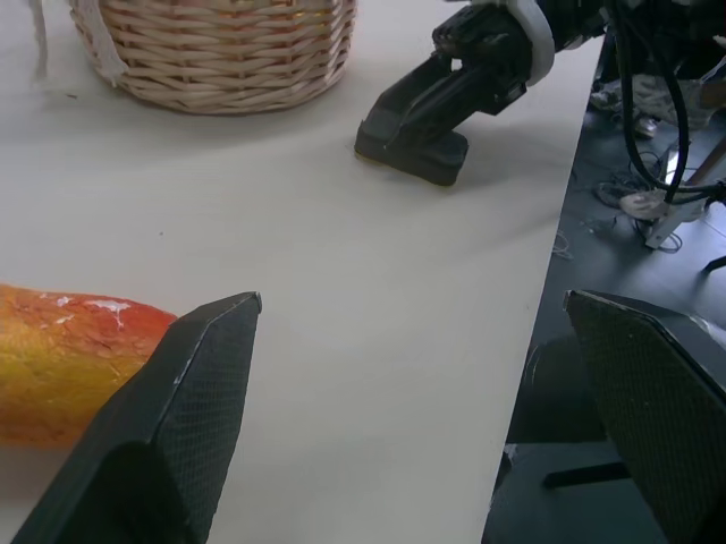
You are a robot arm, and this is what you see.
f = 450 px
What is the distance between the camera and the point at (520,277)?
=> 9.4 inches, roughly.
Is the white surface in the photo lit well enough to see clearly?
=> Yes, it is lit well enough to see clearly, with only soft shadows.
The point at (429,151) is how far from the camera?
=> Approximately 10.5 inches.
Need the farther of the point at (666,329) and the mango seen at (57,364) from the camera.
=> The mango seen at (57,364) is the more distant one.
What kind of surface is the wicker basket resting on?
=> It is resting on a plain white tabletop.
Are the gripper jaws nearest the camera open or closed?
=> They are open, with a wide gap between them.
